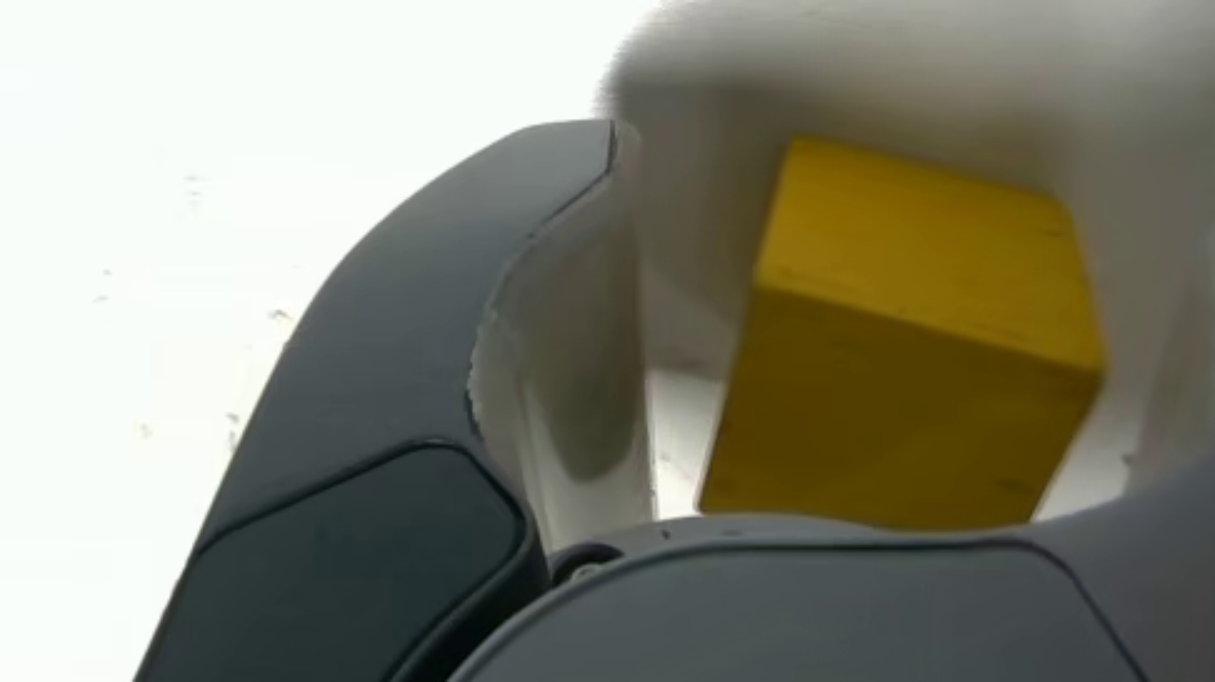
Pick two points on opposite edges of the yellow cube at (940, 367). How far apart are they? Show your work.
Real span ≈ 4.0 cm
Edges: (745, 320), (1093, 404)
Apparent span = √((1093 − 745)² + (404 − 320)²) = 358 px
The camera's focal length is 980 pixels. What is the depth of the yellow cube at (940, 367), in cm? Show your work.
Depth = focal length × real span / apparent span = 980 × 4.0 / 358 = 10.9 cm
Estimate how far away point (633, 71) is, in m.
0.146
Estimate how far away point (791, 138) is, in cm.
14.5
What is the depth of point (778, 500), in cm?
12.5
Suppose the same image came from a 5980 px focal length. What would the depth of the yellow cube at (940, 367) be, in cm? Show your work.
Depth = focal length × real span / apparent span = 5980 × 4.0 / 358 = 66.8 cm
